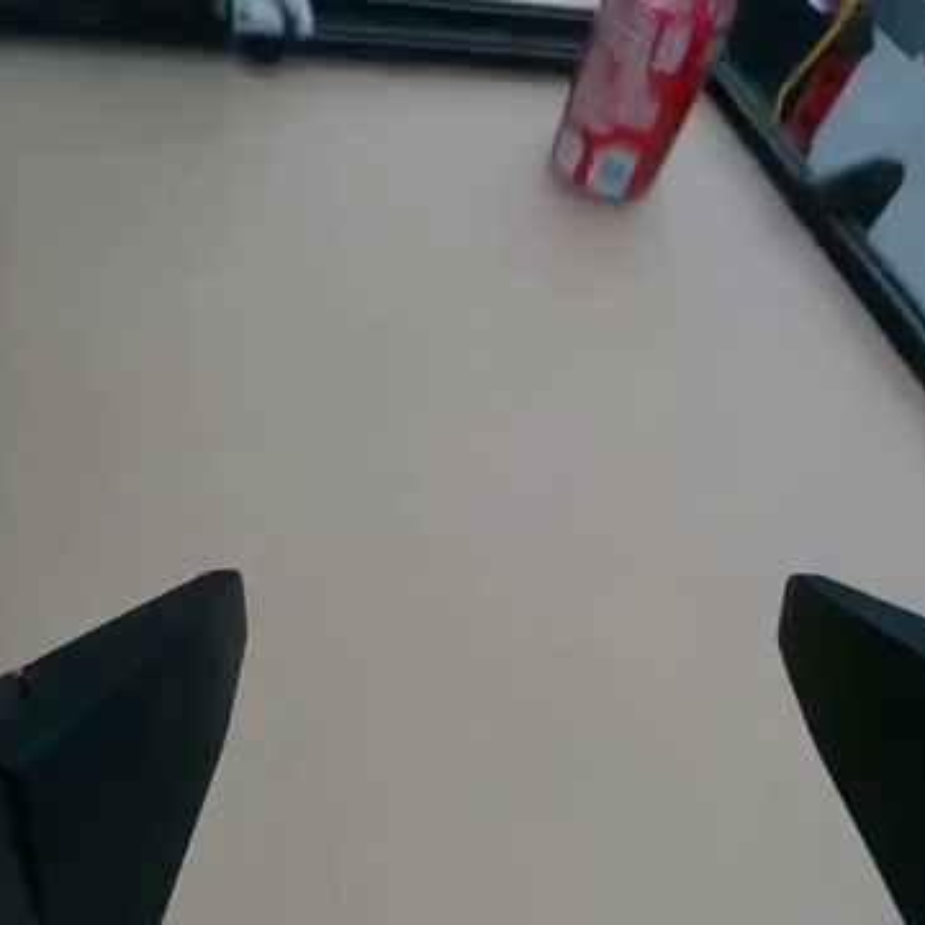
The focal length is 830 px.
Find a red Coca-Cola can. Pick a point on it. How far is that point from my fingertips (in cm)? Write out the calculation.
Where the fingertips would meet: at (517, 614), depth ≈ 10.9 cm
Red Coca-Cola can: at (638, 80), depth ≈ 41.9 cm
Ahead = object depth - fingertip depth = 41.9 - 10.9 = 31.0 cm
Right of the fingertips ≈ 9.2 cm
Down from the fingertips ≈ -21.8 cm
Straight-line distance = √(ahead² + right² + down²) = √(31.0² + 9.2² + (-21.8)²) = 39.0 cm
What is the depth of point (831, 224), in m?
0.493
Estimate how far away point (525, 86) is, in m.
0.541
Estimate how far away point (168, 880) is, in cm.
8.5
